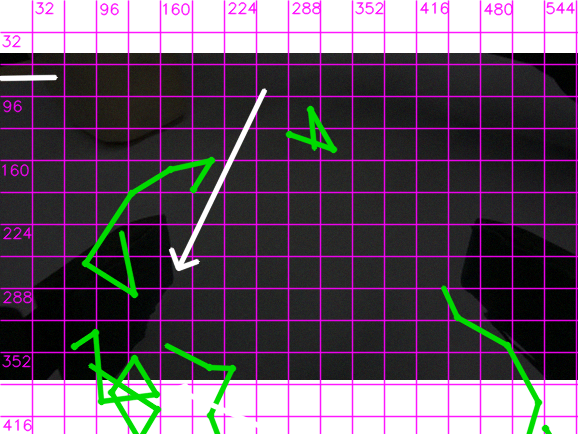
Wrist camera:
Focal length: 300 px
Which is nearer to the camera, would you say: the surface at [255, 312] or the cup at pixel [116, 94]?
surface at [255, 312]
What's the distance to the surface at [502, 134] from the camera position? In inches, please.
11.3
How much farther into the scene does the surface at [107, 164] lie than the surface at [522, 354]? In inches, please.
3.1
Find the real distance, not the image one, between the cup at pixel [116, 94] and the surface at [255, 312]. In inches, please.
7.0
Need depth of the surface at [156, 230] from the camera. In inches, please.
3.2
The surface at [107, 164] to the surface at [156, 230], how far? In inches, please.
7.0
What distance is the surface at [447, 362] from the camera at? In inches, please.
5.5
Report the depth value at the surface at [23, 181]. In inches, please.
8.0
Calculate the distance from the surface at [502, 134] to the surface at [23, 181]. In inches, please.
15.9
